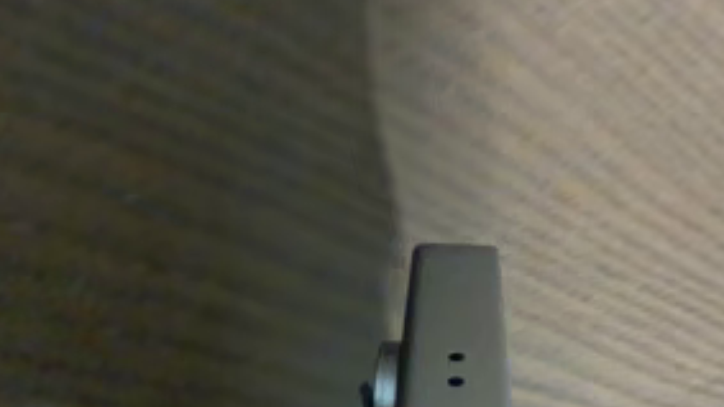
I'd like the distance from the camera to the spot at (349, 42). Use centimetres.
approx. 10.6 centimetres
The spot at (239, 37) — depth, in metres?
approx. 0.098 metres
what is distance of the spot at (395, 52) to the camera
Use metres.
approx. 0.110 metres
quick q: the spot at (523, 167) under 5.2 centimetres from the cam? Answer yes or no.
no
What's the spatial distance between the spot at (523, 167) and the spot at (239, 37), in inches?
approx. 2.0 inches
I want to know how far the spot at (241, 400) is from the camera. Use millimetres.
approx. 109 millimetres
